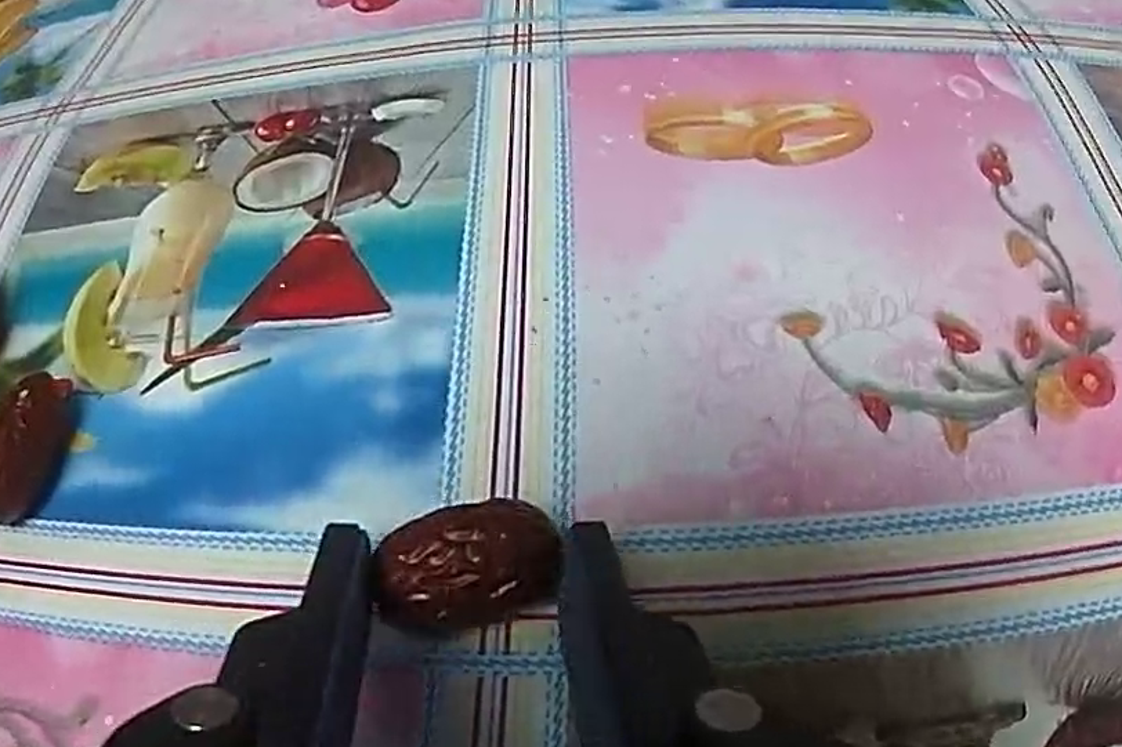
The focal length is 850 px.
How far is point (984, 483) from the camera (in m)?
0.123
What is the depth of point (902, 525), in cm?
12.2
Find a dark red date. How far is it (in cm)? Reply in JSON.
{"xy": [466, 565], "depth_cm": 12.0}
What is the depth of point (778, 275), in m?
0.157
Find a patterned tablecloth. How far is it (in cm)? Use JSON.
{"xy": [813, 257], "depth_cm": 15.8}
